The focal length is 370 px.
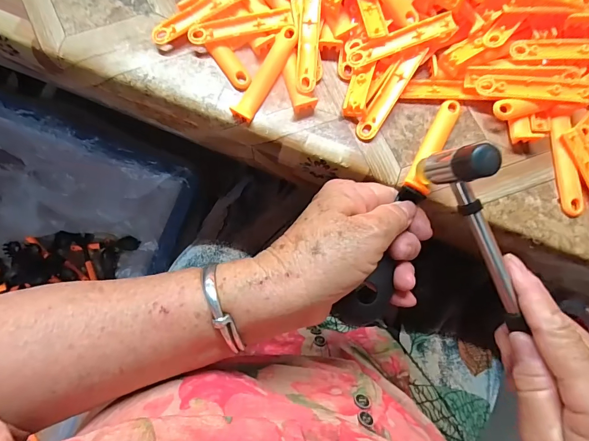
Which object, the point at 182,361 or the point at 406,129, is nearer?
the point at 182,361

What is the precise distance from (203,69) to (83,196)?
20.63 inches

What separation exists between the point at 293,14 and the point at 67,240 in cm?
84.0

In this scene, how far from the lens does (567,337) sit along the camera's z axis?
0.199 metres

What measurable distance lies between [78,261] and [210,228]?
2.081 ft

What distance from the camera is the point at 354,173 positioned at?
0.260 metres

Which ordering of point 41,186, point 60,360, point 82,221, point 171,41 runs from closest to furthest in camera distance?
1. point 60,360
2. point 171,41
3. point 41,186
4. point 82,221

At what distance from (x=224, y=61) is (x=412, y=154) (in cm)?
15.0

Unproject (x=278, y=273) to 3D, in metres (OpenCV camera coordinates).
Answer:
(-0.009, 0.029, 0.196)

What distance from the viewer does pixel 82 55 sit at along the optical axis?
0.832 ft

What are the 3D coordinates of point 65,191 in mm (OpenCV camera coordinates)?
(-420, -54, 645)

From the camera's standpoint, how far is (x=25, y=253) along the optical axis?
2.653 ft

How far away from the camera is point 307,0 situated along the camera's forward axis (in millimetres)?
261

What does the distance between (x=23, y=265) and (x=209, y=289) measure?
844mm

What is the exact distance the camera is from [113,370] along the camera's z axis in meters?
0.189

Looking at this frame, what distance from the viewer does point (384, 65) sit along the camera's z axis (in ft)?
0.874

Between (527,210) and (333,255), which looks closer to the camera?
(333,255)

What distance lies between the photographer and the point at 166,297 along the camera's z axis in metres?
0.193

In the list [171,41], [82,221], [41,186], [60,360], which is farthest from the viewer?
[82,221]

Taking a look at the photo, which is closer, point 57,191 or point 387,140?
point 387,140

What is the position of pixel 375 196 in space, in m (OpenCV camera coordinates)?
(0.052, -0.015, 0.240)

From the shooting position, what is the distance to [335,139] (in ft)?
0.852

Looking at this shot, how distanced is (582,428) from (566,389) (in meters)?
0.017
